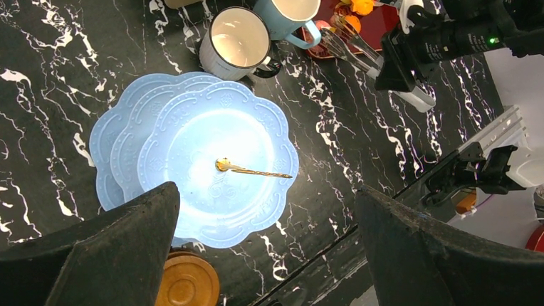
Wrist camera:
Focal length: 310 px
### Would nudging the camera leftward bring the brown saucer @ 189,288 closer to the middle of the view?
yes

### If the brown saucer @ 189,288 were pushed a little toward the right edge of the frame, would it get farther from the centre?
no

